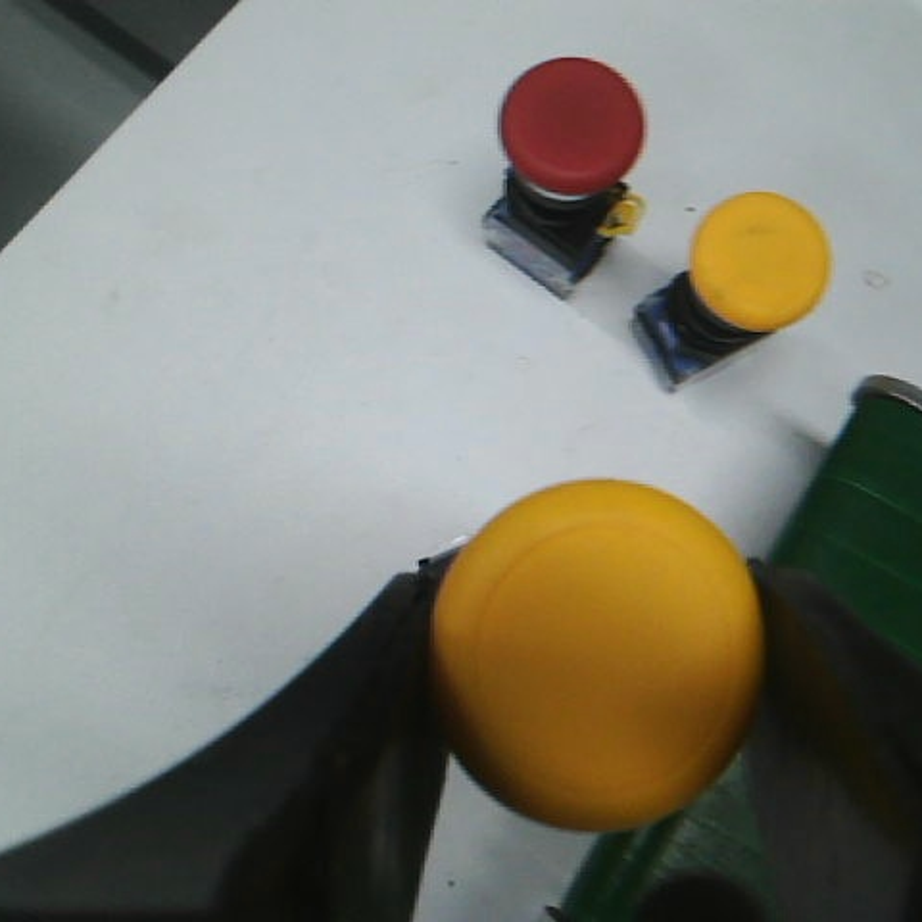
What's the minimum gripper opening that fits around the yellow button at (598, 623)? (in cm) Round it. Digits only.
4
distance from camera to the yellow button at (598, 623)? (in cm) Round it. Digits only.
11
